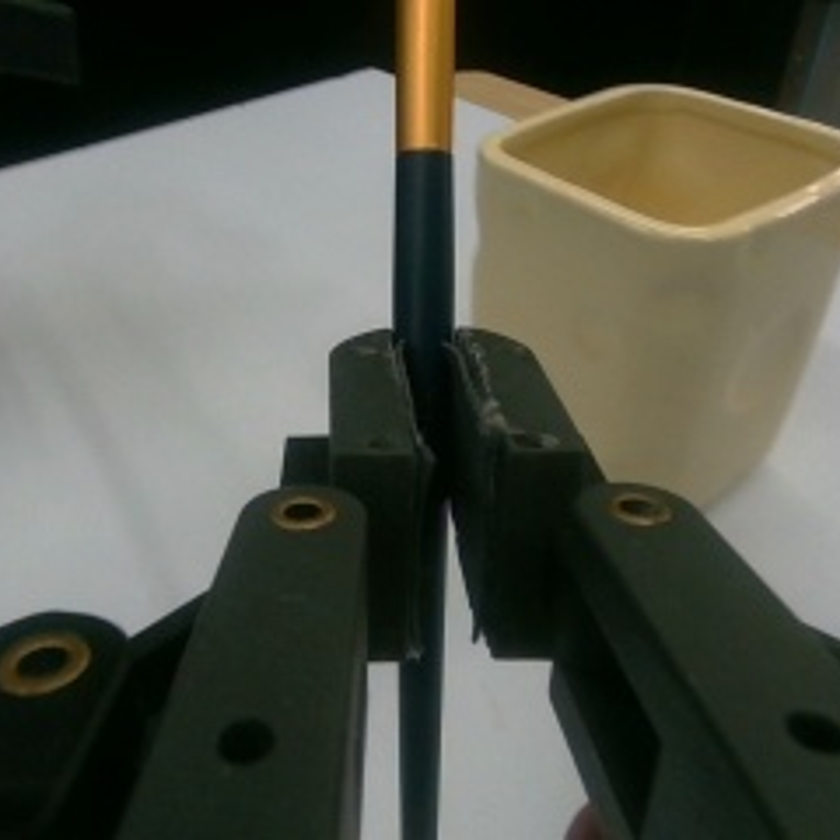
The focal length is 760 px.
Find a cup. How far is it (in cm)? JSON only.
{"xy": [673, 201], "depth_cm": 25.0}
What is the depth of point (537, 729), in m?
0.199
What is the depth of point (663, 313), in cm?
18.1
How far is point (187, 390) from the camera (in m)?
0.319
